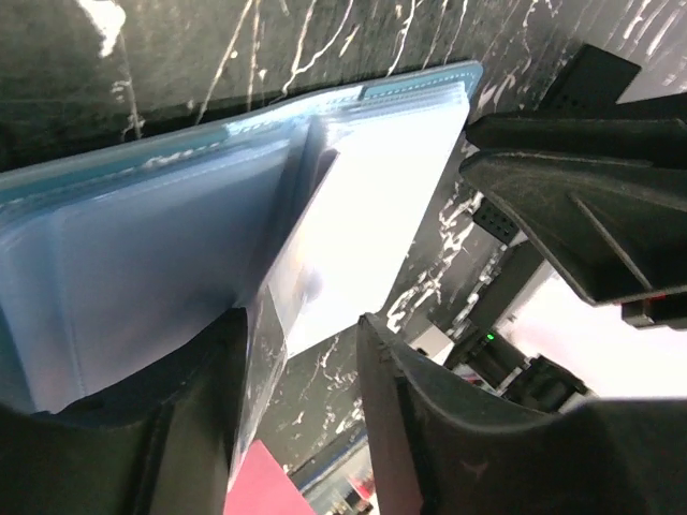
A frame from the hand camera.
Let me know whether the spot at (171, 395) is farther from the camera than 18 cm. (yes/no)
no
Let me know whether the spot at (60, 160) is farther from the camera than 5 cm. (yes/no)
yes
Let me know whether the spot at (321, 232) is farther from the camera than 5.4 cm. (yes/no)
yes
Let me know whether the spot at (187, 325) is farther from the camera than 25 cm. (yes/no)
no
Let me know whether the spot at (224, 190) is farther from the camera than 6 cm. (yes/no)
yes
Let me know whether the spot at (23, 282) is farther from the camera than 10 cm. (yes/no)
no
